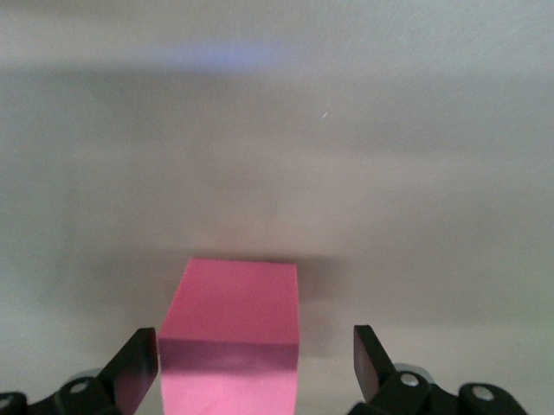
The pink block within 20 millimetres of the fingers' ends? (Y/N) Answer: N
